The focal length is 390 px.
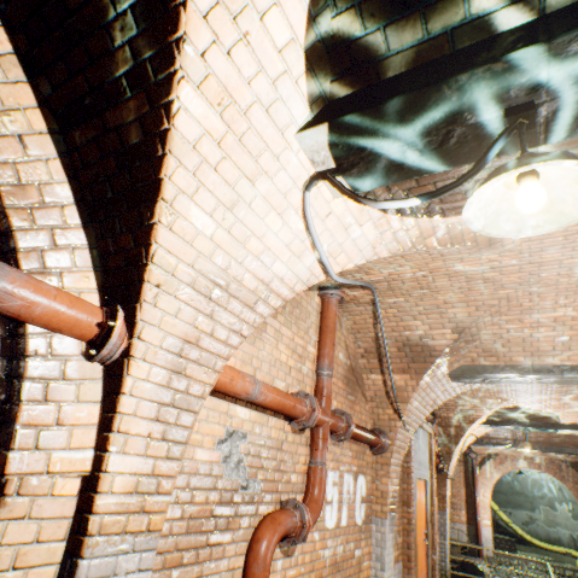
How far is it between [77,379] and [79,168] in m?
1.11

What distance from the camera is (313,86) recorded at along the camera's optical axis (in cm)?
195

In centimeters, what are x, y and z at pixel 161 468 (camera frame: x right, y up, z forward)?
(-72, -100, 204)

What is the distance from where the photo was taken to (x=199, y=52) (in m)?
1.60

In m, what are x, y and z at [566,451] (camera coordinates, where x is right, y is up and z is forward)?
(8.79, -5.25, 12.85)

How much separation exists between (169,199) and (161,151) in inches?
8.5

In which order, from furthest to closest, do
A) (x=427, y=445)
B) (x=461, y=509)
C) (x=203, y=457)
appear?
1. (x=461, y=509)
2. (x=427, y=445)
3. (x=203, y=457)

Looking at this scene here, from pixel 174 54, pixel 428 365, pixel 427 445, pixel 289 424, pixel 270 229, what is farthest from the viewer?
pixel 427 445

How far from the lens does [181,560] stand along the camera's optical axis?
93.4 inches

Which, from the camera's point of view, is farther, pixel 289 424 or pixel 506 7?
pixel 289 424

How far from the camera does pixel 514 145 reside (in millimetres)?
2027

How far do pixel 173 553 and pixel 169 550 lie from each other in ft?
0.14

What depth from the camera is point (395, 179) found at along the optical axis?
230cm

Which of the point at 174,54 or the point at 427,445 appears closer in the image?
the point at 174,54

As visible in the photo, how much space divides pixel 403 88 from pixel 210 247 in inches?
46.8

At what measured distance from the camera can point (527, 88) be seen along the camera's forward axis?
1.76 metres

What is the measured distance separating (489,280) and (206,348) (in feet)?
10.7

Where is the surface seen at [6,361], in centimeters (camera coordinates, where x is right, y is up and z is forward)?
(-129, -33, 164)

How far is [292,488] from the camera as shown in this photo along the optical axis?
12.2ft

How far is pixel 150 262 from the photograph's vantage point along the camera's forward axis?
6.13 ft

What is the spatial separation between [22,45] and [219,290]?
1.54 m

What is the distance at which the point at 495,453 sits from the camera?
17677 mm
